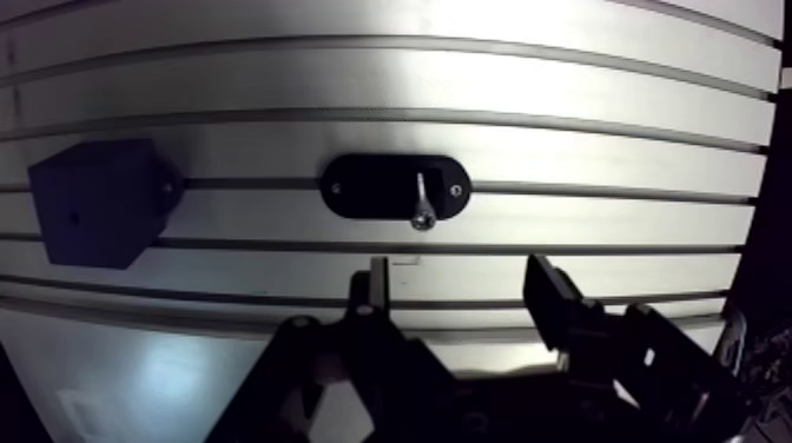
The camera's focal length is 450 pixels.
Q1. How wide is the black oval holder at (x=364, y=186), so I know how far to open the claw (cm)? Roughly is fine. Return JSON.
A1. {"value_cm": 4}

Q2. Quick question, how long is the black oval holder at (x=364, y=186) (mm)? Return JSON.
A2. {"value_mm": 106}

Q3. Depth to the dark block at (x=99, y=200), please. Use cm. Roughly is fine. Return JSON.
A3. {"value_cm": 25}

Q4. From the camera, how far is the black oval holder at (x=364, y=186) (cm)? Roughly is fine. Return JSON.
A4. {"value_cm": 31}

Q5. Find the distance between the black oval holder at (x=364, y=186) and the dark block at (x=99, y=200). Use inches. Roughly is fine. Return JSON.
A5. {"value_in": 7}

